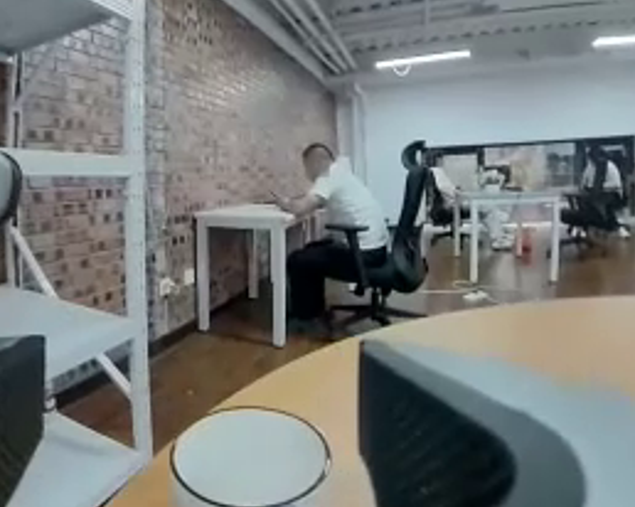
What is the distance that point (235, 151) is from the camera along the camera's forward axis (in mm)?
2433

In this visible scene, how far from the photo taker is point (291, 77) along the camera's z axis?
135.38 inches

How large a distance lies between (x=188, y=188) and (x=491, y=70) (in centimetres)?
403.6

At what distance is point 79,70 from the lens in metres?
1.13

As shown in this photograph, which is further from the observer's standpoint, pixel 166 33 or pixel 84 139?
pixel 166 33

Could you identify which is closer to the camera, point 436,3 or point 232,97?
point 232,97

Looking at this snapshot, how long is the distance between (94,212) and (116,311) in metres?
0.47

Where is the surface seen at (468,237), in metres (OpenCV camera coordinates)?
(1.769, -0.142, 4.484)

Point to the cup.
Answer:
[247, 503]

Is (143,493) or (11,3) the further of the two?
(11,3)

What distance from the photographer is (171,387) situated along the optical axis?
1.51 metres

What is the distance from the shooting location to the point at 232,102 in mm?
2338

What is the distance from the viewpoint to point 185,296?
1978 millimetres

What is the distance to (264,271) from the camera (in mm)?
2881

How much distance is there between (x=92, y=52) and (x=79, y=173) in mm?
962

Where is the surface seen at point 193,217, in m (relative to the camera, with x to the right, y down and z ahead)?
(-0.686, -0.185, 2.002)

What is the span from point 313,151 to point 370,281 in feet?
2.65

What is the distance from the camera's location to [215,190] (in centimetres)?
221.4
